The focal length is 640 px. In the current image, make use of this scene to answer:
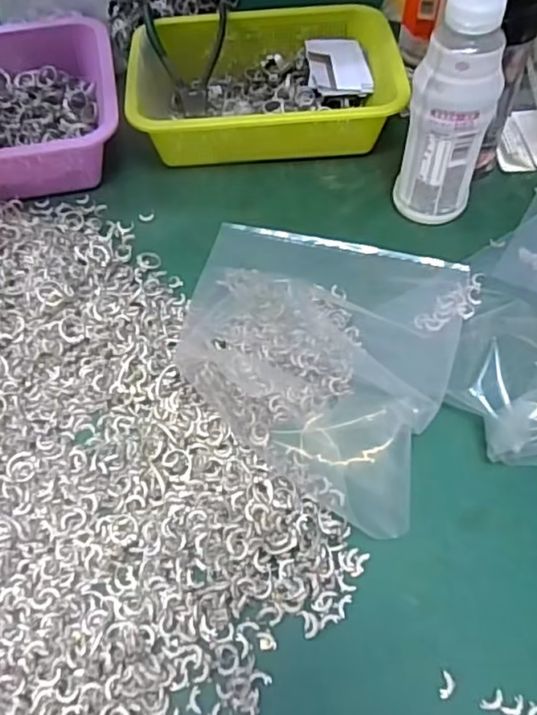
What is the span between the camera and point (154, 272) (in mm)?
563

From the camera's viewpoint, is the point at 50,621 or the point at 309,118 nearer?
the point at 50,621

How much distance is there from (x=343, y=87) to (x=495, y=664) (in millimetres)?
527

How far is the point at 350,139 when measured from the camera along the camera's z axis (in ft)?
2.111

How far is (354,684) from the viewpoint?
38.5 centimetres

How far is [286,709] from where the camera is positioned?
14.83 inches

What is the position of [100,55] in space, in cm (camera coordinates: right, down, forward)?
(-17.3, -30.9, 62.8)

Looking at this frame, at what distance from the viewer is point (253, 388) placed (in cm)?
48.0

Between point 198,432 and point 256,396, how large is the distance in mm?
51

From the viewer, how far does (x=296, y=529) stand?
0.424 metres

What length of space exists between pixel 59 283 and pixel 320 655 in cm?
33.0

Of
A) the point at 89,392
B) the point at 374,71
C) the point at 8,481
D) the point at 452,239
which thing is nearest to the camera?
the point at 8,481

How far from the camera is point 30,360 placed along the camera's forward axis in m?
0.498

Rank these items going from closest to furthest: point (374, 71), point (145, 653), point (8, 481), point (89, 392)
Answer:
point (145, 653)
point (8, 481)
point (89, 392)
point (374, 71)

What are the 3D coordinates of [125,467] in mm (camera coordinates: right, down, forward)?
(-103, 78, 454)

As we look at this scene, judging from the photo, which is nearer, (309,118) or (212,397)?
(212,397)

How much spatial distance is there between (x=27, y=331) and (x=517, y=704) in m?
0.416

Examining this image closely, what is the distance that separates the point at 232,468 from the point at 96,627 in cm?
13.1

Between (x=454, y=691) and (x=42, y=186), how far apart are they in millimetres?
522

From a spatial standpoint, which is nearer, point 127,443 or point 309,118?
point 127,443

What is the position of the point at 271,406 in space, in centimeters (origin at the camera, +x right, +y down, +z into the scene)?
(0.1, 3.5, 47.5)

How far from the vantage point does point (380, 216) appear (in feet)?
2.000

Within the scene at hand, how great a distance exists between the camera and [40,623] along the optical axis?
1.301 ft
